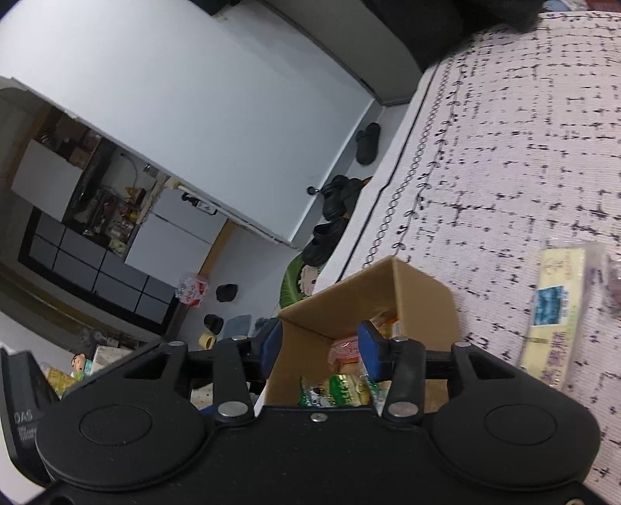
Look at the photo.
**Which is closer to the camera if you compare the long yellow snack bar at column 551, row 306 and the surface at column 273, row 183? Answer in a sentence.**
Pretty sure it's the long yellow snack bar at column 551, row 306.

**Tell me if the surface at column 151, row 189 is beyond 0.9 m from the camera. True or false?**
True.

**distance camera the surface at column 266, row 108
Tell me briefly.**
Estimated at 1.119 m.

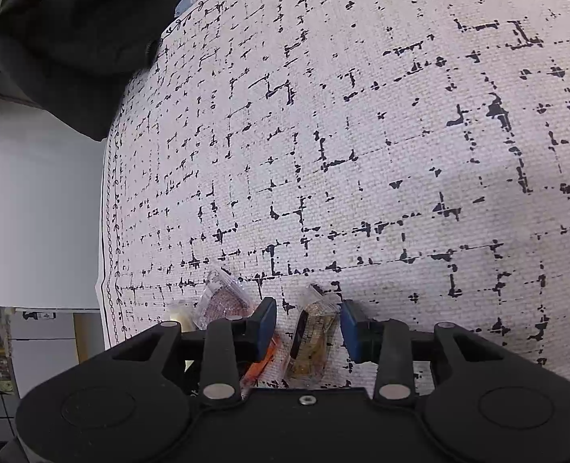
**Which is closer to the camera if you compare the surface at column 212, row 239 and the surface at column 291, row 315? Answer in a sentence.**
Pretty sure it's the surface at column 291, row 315.

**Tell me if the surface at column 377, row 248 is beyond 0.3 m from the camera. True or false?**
False.

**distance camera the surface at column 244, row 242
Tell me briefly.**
Estimated at 0.212 m.

